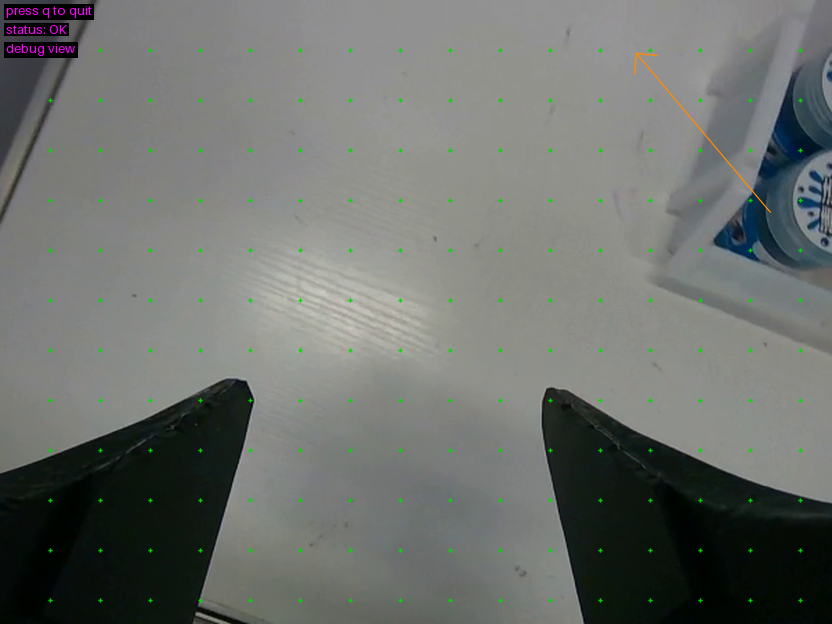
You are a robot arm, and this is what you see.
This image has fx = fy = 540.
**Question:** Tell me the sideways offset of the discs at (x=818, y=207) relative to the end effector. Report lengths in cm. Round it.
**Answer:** 22 cm to the right

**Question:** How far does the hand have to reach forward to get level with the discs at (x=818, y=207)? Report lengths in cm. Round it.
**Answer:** ~16 cm

